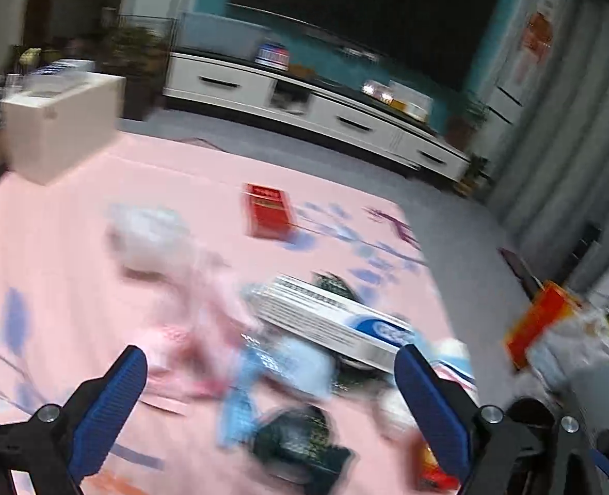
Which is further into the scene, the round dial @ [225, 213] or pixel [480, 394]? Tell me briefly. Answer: There isn't a round dial in this view.
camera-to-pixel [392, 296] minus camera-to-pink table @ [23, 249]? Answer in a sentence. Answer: The depth gap between the pink table @ [23, 249] and the farther pixel [392, 296] is 0.17 m.
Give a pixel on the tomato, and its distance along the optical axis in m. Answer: No tomato in view, so I can't say.
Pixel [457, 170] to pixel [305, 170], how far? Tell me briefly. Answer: As the crow flies, pixel [457, 170] to pixel [305, 170] is 1.24 m.
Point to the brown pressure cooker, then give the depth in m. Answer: I can't tell, because I don't see any brown pressure cooker.
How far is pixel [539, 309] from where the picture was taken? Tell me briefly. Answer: From the lens, pixel [539, 309] is about 1.03 m away.
